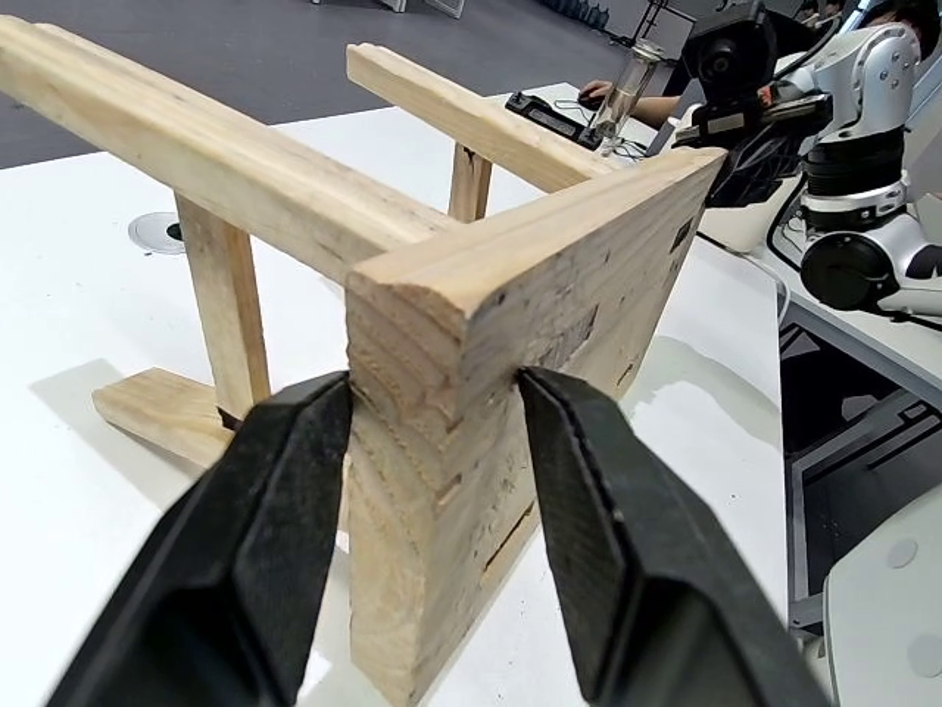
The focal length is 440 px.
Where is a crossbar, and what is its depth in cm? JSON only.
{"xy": [228, 315], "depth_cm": 16.9}
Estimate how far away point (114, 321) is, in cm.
27.7
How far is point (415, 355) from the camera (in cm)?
7.7
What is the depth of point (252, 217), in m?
0.115
